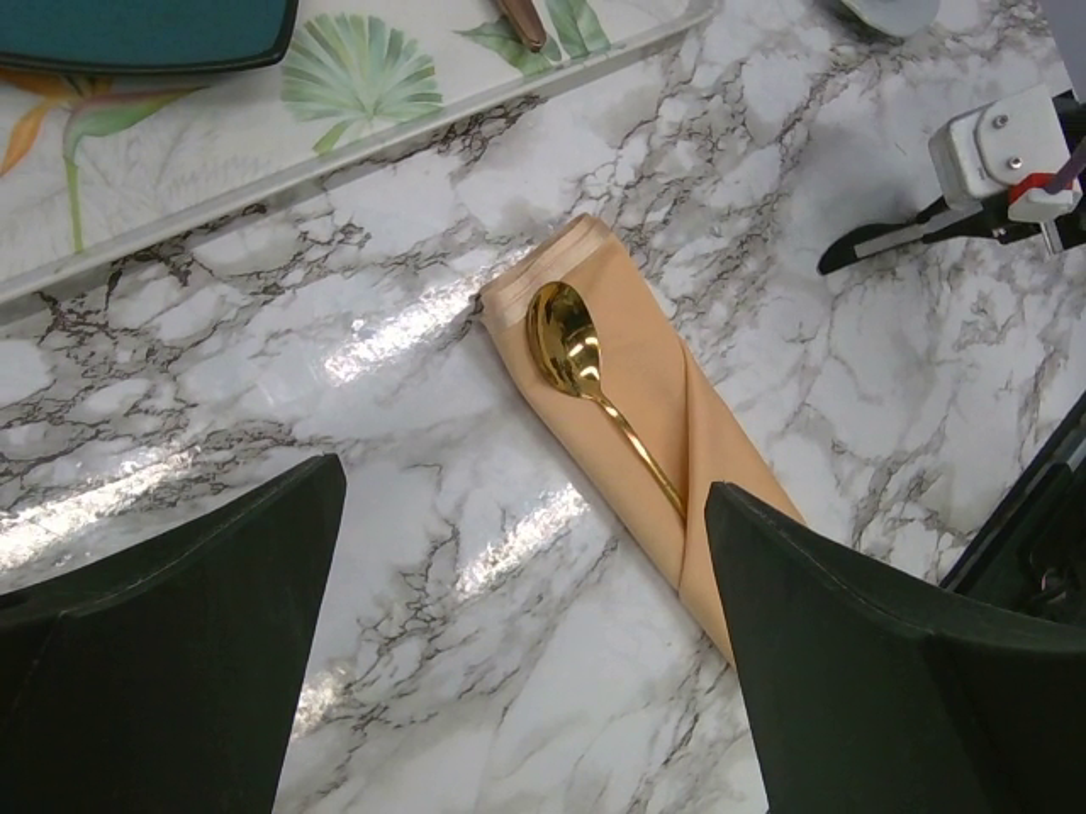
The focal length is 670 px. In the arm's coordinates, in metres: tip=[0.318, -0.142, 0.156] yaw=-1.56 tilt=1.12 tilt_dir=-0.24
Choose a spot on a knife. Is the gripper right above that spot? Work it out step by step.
Knife: pixel (533, 34)
Spot straight below the gripper: (379, 516)
Gap right in the picture ≈ 0.055 m
Gap up in the picture ≈ 0.224 m
Picture right, in the arm's axes = (cos(yaw), sin(yaw)) = (cos(-1.56), sin(-1.56)) = (0.011, -1.000)
Picture up, in the arm's axes = (-sin(yaw), cos(yaw)) = (1.000, 0.011)
Move = gap right × picture right + gap up × picture up = 0.055 × (0.011, -1.000) + 0.224 × (1.000, 0.011) = (0.225, -0.053) m
New position = tip + move = (0.318, -0.142) + (0.225, -0.053) = (0.543, -0.195) m
Length of the move = √(0.225² + (-0.053)²) = 0.231 m
Lined up (within 0.02 m)? 0.231 ≥ 0.02, so no
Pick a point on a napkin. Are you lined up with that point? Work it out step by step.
Napkin: pixel (654, 380)
Spot straight below the gripper: (379, 516)
Gap right in the picture ≈ 0.127 m
Gap up in the picture ≈ 0.067 m
Picture right, in the arm's axes = (cos(yaw), sin(yaw)) = (cos(-1.56), sin(-1.56)) = (0.011, -1.000)
Picture up, in the arm's axes = (-sin(yaw), cos(yaw)) = (1.000, 0.011)
Move = gap right × picture right + gap up × picture up = 0.127 × (0.011, -1.000) + 0.067 × (1.000, 0.011) = (0.068, -0.126) m
New position = tip + move = (0.318, -0.142) + (0.068, -0.126) = (0.386, -0.268) m
Length of the move = √(0.068² + (-0.126)²) = 0.143 m
Lined up (within 0.02 m)? 0.143 ≥ 0.02, so no
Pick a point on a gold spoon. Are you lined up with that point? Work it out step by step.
Gold spoon: pixel (564, 340)
Spot straight below the gripper: (379, 516)
Gap right in the picture ≈ 0.071 m
Gap up in the picture ≈ 0.077 m
Picture right, in the arm's axes = (cos(yaw), sin(yaw)) = (cos(-1.56), sin(-1.56)) = (0.011, -1.000)
Picture up, in the arm's axes = (-sin(yaw), cos(yaw)) = (1.000, 0.011)
Move = gap right × picture right + gap up × picture up = 0.071 × (0.011, -1.000) + 0.077 × (1.000, 0.011) = (0.078, -0.070) m
New position = tip + move = (0.318, -0.142) + (0.078, -0.070) = (0.396, -0.212) m
Length of the move = √(0.078² + (-0.070)²) = 0.105 m
Lined up (within 0.02 m)? 0.105 ≥ 0.02, so no
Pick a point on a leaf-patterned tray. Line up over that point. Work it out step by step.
Leaf-patterned tray: pixel (119, 165)
Spot straight below the gripper: (379, 516)
Gap right in the picture ≈ -0.103 m
Gap up in the picture ≈ 0.123 m
Picture right, in the arm's axes = (cos(yaw), sin(yaw)) = (cos(-1.56), sin(-1.56)) = (0.011, -1.000)
Picture up, in the arm's axes = (-sin(yaw), cos(yaw)) = (1.000, 0.011)
Move = gap right × picture right + gap up × picture up = -0.103 × (0.011, -1.000) + 0.123 × (1.000, 0.011) = (0.122, 0.104) m
New position = tip + move = (0.318, -0.142) + (0.122, 0.104) = (0.440, -0.038) m
Length of the move = √(0.122² + 0.104²) = 0.160 m
Lined up to begin with (within 0.02 m)? 0.160 ≥ 0.02, so no
